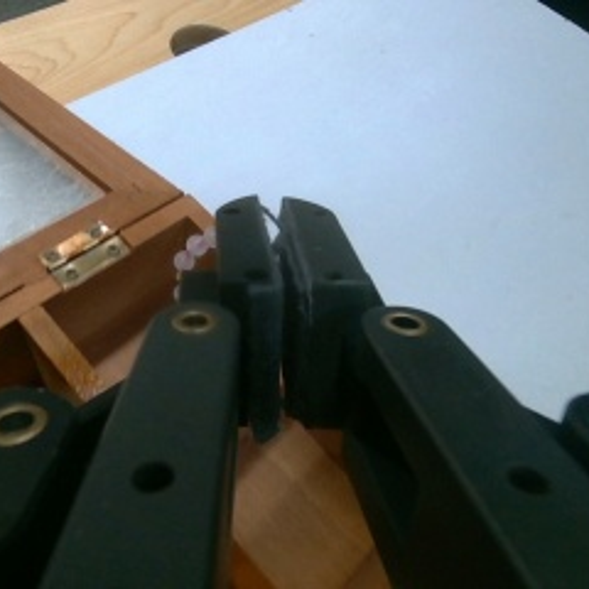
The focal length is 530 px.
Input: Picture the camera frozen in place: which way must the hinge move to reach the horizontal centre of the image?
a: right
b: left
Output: a
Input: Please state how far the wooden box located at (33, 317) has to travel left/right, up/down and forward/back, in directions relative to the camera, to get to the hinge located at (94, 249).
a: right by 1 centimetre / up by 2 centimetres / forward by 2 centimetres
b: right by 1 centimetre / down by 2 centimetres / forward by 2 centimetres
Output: a
